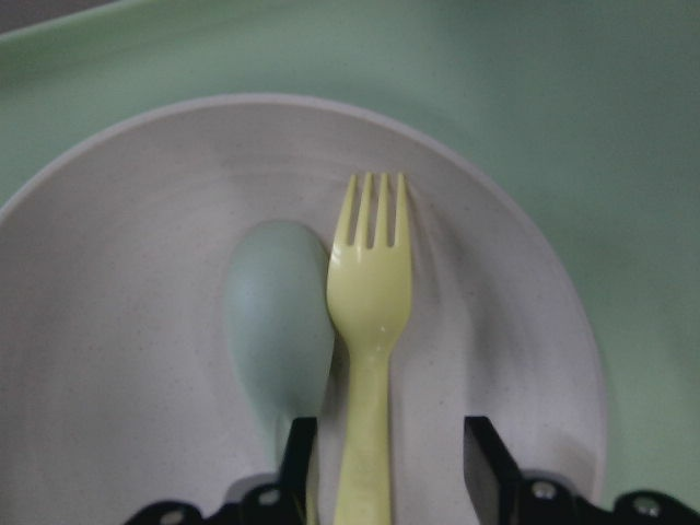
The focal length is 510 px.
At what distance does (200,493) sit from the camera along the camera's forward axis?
174 millimetres

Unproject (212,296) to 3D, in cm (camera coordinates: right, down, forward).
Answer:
(-4.6, 1.1, 17.0)

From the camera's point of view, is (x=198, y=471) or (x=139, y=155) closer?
(x=139, y=155)

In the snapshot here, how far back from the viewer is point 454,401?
175 mm

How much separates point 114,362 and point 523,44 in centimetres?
17.3

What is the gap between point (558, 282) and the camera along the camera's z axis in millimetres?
168

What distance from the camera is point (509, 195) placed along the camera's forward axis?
169 mm

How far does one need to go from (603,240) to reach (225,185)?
128mm

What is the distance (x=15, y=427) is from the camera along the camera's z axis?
17.0 cm

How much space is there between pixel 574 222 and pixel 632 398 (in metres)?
0.066

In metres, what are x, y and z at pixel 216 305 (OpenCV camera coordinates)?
(-0.045, 0.014, 0.170)

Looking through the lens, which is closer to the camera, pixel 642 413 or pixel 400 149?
pixel 400 149

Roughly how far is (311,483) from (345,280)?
2.25 inches

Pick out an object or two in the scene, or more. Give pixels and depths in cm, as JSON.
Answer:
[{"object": "plate", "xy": [109, 272], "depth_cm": 16.7}, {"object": "pale-yellow fork", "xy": [369, 284], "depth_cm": 15.2}, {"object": "pale green-grey spoon", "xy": [275, 316], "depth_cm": 15.9}]

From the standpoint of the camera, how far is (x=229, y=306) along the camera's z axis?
163 mm

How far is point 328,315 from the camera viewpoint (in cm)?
16.2

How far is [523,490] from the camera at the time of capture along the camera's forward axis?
112mm

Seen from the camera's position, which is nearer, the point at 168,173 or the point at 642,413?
the point at 168,173
